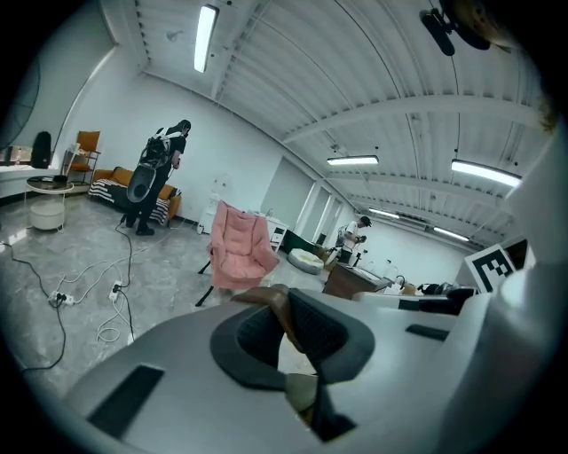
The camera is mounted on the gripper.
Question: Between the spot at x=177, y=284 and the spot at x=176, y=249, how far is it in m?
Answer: about 0.69 meters

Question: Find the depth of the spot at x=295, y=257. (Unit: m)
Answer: about 3.04 meters

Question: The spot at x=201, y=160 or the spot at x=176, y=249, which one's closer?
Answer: the spot at x=176, y=249

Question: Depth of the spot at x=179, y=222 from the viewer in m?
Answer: about 2.39 meters

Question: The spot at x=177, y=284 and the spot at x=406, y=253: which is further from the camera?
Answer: the spot at x=406, y=253

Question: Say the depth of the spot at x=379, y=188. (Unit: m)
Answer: about 3.34 meters

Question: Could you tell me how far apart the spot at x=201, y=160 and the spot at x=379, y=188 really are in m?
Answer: about 4.59 meters

